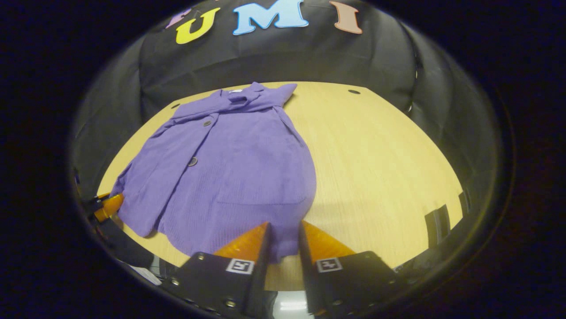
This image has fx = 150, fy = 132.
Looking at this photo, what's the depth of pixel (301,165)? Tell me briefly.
Pixel (301,165) sits about 19.5 cm away.
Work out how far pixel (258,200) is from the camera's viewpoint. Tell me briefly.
About 15.7 cm from the camera.
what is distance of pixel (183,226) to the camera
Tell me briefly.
Somewhere near 12.8 cm.
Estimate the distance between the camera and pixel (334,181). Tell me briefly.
About 17.8 cm from the camera.
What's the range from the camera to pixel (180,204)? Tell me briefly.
Somewhere near 14.9 cm.
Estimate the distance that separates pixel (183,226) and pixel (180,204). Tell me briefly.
It comes to 3.7 cm.
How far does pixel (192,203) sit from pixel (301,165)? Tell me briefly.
Just about 16.0 cm.
